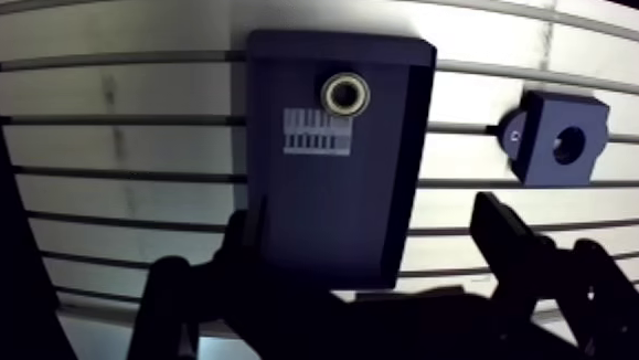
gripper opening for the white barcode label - 3.5 cm.
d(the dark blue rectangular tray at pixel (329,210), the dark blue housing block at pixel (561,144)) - 21.5 cm.
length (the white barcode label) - 5.2 cm.
